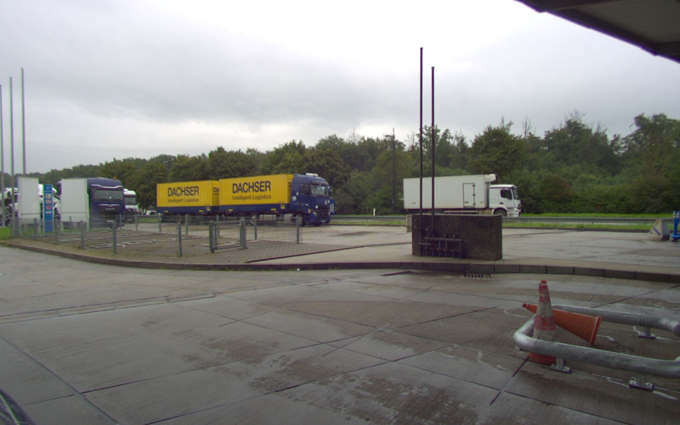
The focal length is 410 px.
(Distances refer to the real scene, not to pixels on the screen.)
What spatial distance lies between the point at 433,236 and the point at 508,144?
3704 centimetres

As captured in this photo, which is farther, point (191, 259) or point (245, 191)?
point (245, 191)

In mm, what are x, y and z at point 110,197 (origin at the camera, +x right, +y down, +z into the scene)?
(-16806, -1084, 29605)

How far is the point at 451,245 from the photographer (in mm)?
10230

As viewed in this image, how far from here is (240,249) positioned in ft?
41.2

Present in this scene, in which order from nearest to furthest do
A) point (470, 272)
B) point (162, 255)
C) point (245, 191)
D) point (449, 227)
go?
point (470, 272) < point (449, 227) < point (162, 255) < point (245, 191)

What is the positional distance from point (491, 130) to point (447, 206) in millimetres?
13166

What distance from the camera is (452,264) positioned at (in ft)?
30.8

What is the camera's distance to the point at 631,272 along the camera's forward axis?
316 inches

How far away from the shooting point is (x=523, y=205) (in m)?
41.3

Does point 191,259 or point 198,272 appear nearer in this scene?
point 198,272

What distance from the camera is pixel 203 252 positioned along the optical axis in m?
11.8

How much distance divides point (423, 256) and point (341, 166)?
155 feet

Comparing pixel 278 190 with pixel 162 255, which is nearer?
pixel 162 255

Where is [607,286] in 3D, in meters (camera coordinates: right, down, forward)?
(4.77, 1.28, 7.45)

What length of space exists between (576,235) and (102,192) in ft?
98.5

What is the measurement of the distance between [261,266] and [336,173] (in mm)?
44822

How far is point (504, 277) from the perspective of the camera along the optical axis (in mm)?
8603

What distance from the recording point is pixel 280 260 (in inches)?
398

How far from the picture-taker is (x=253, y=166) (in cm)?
6038

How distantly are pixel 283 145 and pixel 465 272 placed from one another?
4979 centimetres

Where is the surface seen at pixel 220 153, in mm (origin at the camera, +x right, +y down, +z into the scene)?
(-19153, -9137, 64896)

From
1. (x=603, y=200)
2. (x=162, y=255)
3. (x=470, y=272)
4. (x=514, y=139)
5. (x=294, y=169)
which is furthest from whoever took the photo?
(x=294, y=169)
